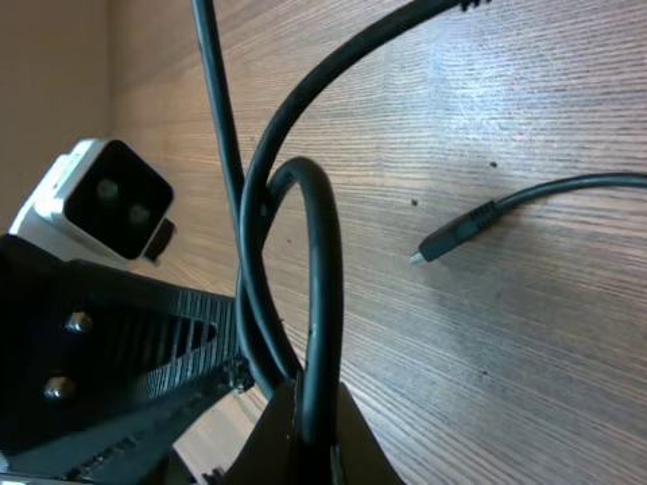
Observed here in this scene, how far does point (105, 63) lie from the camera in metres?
0.70

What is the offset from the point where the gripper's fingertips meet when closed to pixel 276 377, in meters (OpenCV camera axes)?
(-0.010, 0.000, 0.016)

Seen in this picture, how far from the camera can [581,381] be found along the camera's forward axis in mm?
194

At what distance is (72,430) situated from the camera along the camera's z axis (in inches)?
4.67

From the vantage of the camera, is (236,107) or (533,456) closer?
(533,456)

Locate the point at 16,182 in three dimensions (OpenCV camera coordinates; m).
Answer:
(-0.470, -0.092, 0.654)

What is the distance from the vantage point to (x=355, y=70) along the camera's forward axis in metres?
0.28

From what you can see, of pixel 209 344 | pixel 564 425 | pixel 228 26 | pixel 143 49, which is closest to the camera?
pixel 209 344

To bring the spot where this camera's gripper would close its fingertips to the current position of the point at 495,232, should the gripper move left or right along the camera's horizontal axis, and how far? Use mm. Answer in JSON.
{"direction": "right", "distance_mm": 87}

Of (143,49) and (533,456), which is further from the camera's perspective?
(143,49)

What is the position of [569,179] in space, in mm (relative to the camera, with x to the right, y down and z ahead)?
(106, -27, 188)

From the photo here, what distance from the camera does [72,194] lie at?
162 millimetres

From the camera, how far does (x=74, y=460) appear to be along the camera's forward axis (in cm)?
12.4

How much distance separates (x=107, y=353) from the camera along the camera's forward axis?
0.14 m

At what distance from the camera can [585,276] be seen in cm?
18.8

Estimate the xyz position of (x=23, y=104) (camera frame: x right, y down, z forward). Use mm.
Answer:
(-451, -208, 642)

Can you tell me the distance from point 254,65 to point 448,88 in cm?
20.2

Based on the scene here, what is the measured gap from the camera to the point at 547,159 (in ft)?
0.64

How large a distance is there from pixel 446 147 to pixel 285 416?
0.19m

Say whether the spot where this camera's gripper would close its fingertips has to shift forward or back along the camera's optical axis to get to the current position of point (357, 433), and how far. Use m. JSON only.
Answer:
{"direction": "back", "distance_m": 0.026}

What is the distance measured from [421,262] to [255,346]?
16.0 cm

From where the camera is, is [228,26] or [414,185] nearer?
[414,185]

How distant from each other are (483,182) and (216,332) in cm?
15.5

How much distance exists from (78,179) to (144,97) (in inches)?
19.01

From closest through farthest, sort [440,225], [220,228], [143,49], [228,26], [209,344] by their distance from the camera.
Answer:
1. [209,344]
2. [440,225]
3. [228,26]
4. [220,228]
5. [143,49]

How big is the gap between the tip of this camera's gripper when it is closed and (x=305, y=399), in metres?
0.02

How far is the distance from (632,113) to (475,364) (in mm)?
137
